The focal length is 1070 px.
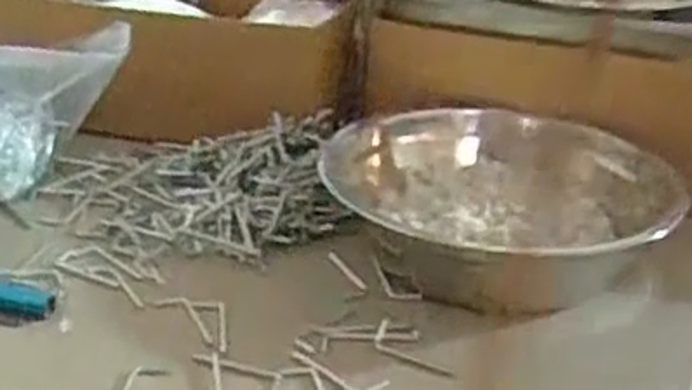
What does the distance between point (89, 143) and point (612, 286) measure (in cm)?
45.4

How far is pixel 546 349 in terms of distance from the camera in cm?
68.6

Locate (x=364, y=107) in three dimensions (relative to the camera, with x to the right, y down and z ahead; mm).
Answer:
(16, -77, 940)

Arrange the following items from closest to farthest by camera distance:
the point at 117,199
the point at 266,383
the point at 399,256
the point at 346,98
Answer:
1. the point at 266,383
2. the point at 399,256
3. the point at 117,199
4. the point at 346,98

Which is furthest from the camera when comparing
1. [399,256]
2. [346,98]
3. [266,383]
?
[346,98]

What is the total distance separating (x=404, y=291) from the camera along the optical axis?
0.73 m

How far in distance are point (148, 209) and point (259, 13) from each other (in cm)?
30.4

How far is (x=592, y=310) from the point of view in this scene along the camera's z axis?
0.73 metres

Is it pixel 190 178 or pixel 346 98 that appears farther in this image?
pixel 346 98

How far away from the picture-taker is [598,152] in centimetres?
83.2

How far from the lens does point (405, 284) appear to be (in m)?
0.73

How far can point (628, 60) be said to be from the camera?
83.6 centimetres

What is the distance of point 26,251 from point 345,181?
0.833 ft

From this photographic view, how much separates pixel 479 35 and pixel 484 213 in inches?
6.37

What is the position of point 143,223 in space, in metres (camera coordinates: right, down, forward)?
(-0.151, 0.021, 0.790)

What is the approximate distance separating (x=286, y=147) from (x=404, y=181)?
0.324 feet

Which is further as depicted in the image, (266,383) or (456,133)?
(456,133)

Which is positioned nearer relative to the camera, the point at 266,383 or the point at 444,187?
the point at 266,383

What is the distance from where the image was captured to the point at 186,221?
0.79 metres

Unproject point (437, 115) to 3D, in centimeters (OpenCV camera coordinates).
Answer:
(7.3, -6.3, 85.5)

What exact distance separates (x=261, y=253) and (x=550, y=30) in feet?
0.94

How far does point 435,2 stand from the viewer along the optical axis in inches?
33.87

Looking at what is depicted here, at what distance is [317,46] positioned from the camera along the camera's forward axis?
2.980 ft
